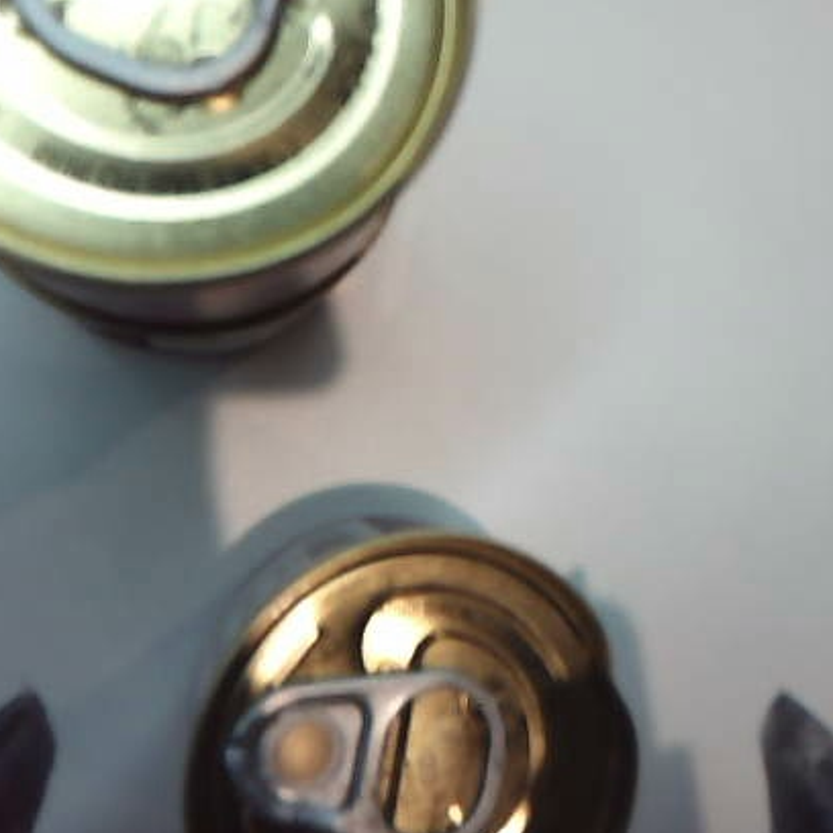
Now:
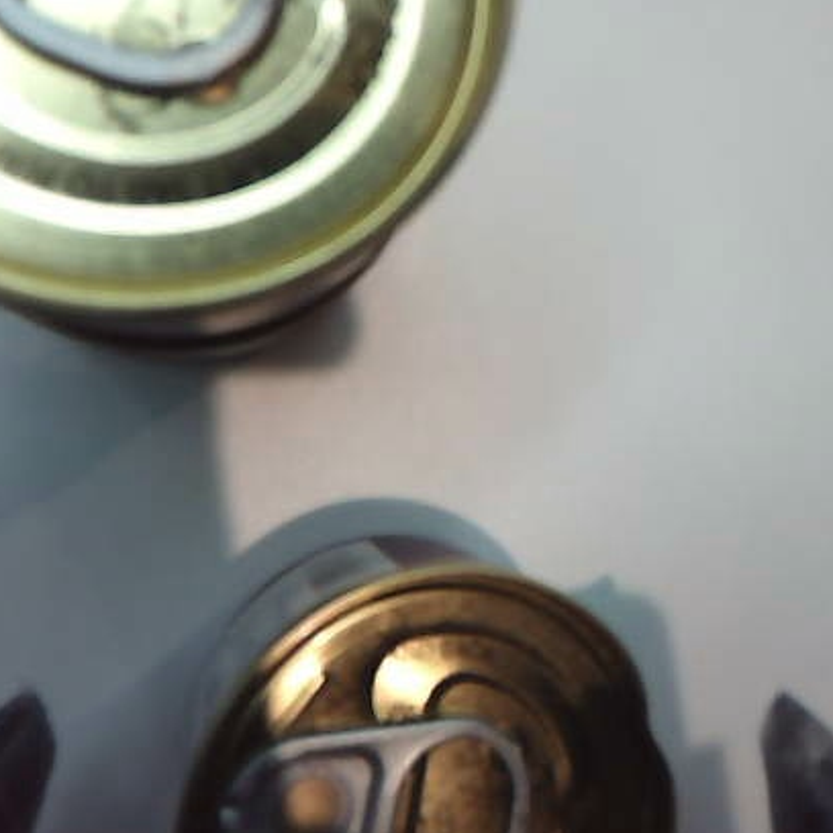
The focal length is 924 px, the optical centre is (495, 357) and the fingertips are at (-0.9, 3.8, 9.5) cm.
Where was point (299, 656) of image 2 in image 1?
[296, 612]
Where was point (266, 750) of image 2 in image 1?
[267, 696]
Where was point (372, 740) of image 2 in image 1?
[362, 687]
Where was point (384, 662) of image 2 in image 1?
[373, 618]
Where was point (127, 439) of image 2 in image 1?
[135, 430]
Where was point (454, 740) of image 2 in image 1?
[436, 689]
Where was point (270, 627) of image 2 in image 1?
[271, 588]
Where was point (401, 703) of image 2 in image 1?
[388, 657]
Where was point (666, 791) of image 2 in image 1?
[630, 742]
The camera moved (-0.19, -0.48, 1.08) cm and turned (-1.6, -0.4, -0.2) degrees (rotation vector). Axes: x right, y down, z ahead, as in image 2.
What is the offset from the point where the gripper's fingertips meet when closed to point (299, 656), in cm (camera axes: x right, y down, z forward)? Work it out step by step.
In image 1: (296, 612)
Lens distortion: small
Corrected for the turn = (296, 612) rotated by (1.6, 0.4, 0.2) degrees = (303, 583)
Parallax in y = 583 − 656 = -73 px
Pixels from centre = 583 − 357 = 226 px
Depth = (focal length × move down − pixels from centre × move ahead) ÷ parallax = (924 × (-0.48) − 226 × 1.08) ÷ (-73) = (-443.52 − 244.08) ÷ (-73) = -687.6 ÷ (-73) = 9.4 cm
Right of the camera = (x − centre x) × depth ÷ focal length = (299 − 495) × 9.4 ÷ 924 = -2.0 cm
Down from the camera = (y − centre y) × depth ÷ focal length = (656 − 357) × 9.4 ÷ 924 = 3.0 cm
Offset = (right, down, depth) − fingertips = (-2.0, 3.0, 9.4) − (-0.9, 3.8, 9.5) = (-1.1, -0.8, -0.1) cm
If I closed now, would that point be between the fingertips? yes
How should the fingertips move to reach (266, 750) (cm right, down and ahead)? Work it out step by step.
In image 1: (267, 696)
Lens distortion: small
Corrected for the turn = (267, 696) rotated by (1.6, 0.4, 0.2) degrees = (275, 666)
Parallax in y = 666 − 750 = -84 px
Pixels from centre = 666 − 357 = 309 px
Depth = (focal length × move down − pixels from centre × move ahead) ÷ parallax = (924 × (-0.48) − 309 × 1.08) ÷ (-84) = (-443.52 − 333.72) ÷ (-84) = -777.24 ÷ (-84) = 9.3 cm
Right of the camera = (x − centre x) × depth ÷ focal length = (266 − 495) × 9.3 ÷ 924 = -2.3 cm
Down from the camera = (y − centre y) × depth ÷ focal length = (750 − 357) × 9.3 ÷ 924 = 4.0 cm
Offset = (right, down, depth) − fingertips = (-2.3, 4.0, 9.3) − (-0.9, 3.8, 9.5) = (-1.4, 0.2, -0.2) cm
If I closed now, would that point be between the fingertips? yes
